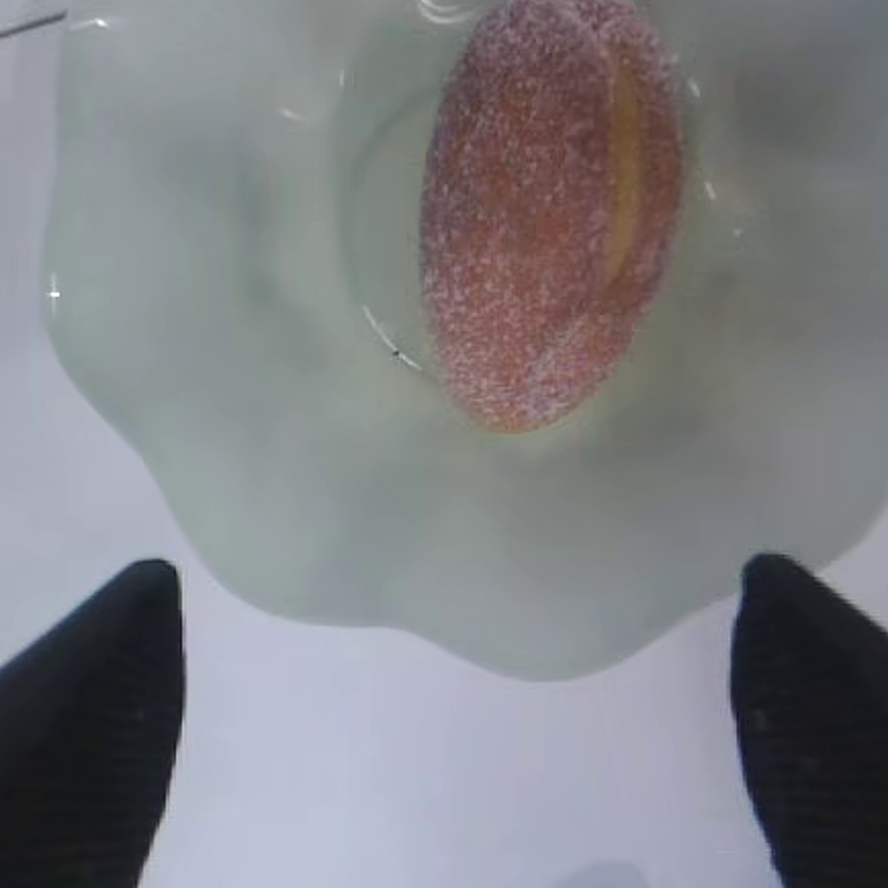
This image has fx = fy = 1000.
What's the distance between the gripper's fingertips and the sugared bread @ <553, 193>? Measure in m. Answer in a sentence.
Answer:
Right now, the sugared bread @ <553, 193> is 0.123 metres from the gripper tips.
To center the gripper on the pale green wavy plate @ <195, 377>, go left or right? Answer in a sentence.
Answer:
To reach the pale green wavy plate @ <195, 377>, the hand has to go left.
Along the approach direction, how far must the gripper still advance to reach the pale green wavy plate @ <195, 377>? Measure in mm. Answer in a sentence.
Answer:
Projected onto the approach axis, the distance from the fingertips to the pale green wavy plate @ <195, 377> comes to 128 millimetres.
